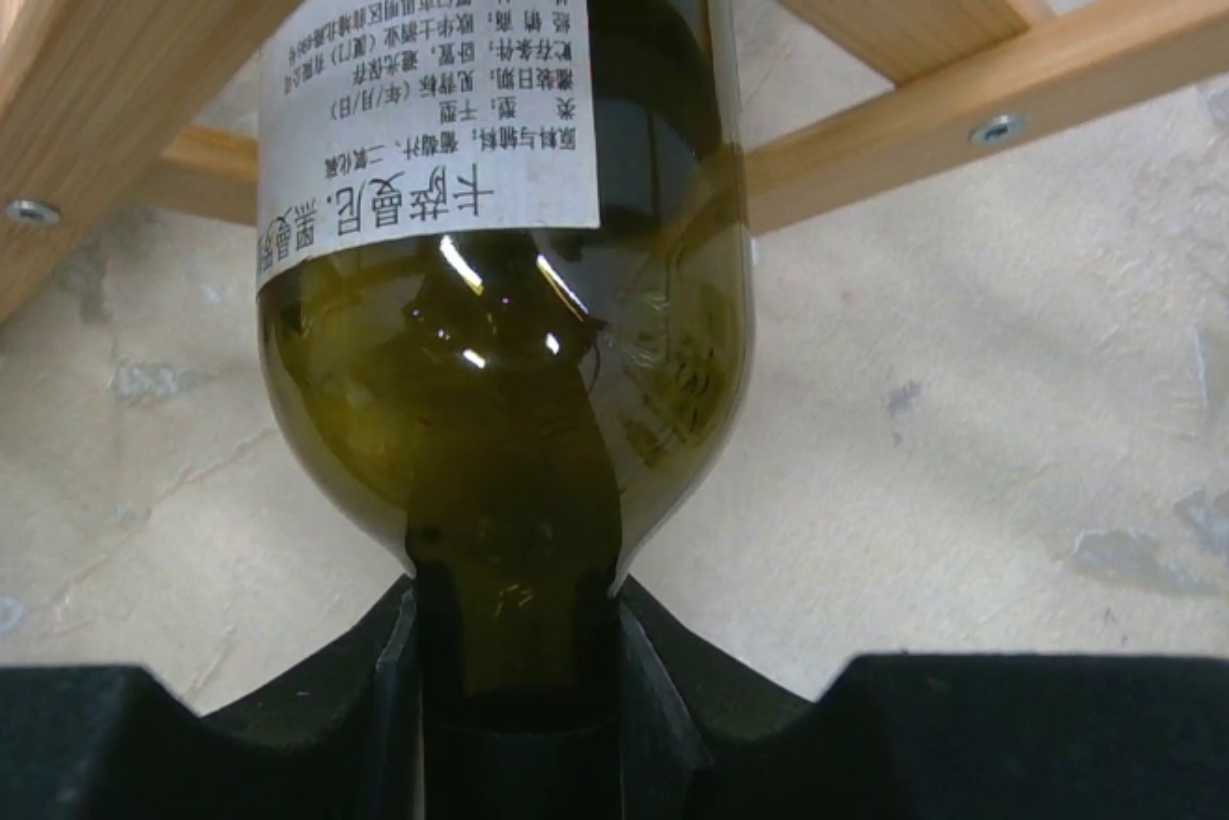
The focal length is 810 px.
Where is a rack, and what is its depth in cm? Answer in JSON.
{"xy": [142, 6], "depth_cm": 8.3}
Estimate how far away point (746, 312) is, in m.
0.11
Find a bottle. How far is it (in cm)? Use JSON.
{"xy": [505, 335], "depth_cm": 9.4}
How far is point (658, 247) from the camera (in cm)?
9.6
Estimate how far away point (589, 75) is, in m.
0.09
